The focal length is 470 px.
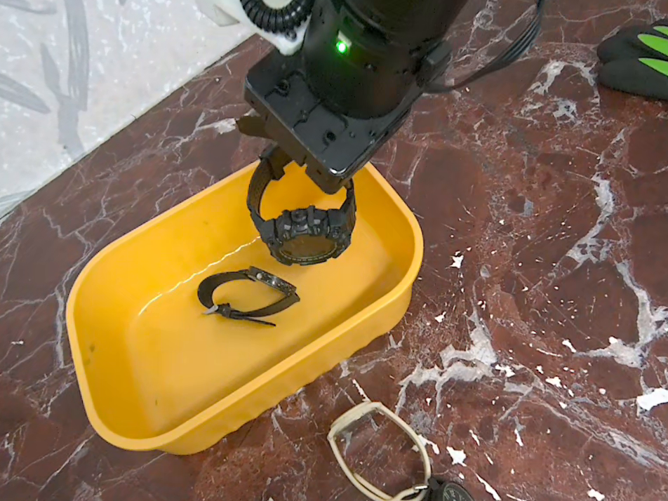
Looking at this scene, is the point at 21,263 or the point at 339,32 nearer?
the point at 339,32

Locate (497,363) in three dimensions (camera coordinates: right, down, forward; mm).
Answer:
(116, 75, 330)

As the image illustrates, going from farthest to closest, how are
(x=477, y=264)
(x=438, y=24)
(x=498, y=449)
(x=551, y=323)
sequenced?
1. (x=477, y=264)
2. (x=551, y=323)
3. (x=498, y=449)
4. (x=438, y=24)

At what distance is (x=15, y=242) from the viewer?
0.483 meters

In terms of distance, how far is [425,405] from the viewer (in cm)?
32.3

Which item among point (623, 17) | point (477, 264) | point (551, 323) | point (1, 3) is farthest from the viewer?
point (623, 17)

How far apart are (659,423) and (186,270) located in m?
0.362

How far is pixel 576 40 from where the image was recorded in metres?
0.500

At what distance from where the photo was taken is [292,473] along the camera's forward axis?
31.4 cm

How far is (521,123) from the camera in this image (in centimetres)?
45.0

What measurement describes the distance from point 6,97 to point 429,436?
0.513 m

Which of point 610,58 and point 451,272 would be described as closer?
point 451,272

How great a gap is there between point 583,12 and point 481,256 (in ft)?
1.047

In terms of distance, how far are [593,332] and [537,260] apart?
0.214ft

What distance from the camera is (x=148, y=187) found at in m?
0.493

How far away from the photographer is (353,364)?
1.142 ft

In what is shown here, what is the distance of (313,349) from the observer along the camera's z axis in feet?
0.946

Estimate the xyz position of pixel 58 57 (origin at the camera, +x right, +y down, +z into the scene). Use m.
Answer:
(-0.290, -0.188, 0.511)

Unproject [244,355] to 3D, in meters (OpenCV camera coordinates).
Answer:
(-0.069, 0.077, 0.364)

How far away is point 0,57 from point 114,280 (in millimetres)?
272

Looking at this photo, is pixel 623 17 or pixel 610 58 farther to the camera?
pixel 623 17

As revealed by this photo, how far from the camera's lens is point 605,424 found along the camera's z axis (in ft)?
0.971

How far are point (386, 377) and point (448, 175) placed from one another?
7.36 inches
